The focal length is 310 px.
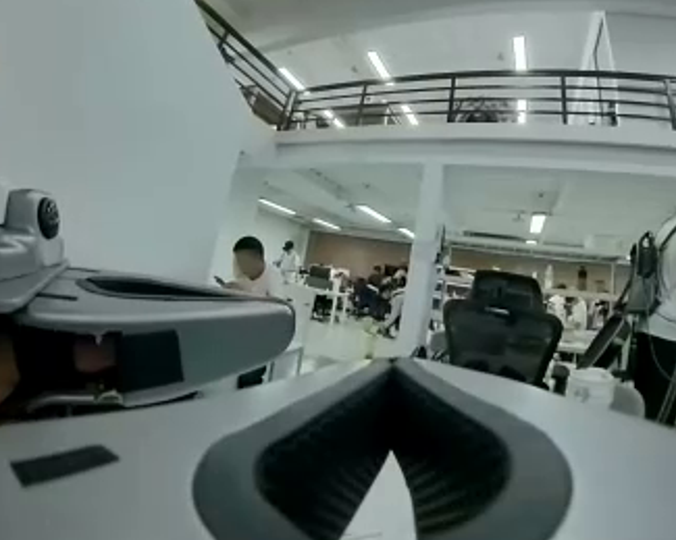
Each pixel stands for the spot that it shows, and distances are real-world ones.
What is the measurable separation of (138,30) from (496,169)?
10.931 ft

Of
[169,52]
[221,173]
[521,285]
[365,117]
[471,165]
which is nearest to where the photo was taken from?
[521,285]

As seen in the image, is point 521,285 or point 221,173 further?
point 221,173

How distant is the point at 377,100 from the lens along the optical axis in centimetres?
417.6

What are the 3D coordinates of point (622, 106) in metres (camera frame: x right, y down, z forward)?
(3.233, -1.748, 2.374)

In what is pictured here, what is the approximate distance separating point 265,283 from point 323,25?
5060 mm

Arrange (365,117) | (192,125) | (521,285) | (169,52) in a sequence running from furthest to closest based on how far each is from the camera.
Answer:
(365,117) > (192,125) > (169,52) > (521,285)

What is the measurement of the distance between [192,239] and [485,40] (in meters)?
5.812

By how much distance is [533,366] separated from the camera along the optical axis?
3.974ft

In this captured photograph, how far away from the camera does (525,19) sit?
3.566 m

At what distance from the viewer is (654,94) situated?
213.2cm

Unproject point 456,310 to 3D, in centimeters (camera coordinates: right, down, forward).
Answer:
(53.9, 20.0, 140.3)

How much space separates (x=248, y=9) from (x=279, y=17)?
0.761m

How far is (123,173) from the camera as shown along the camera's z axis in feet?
4.742

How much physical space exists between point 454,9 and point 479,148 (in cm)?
264.4

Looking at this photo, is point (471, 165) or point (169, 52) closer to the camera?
point (169, 52)

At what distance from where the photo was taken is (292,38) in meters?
4.975

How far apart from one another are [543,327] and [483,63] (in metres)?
6.082

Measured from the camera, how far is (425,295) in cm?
322.1

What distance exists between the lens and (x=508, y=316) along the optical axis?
123.2 centimetres

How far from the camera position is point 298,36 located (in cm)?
489.3

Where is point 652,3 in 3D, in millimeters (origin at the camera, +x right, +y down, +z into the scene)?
(4068, -3354, 1901)

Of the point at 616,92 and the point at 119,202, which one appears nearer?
the point at 119,202
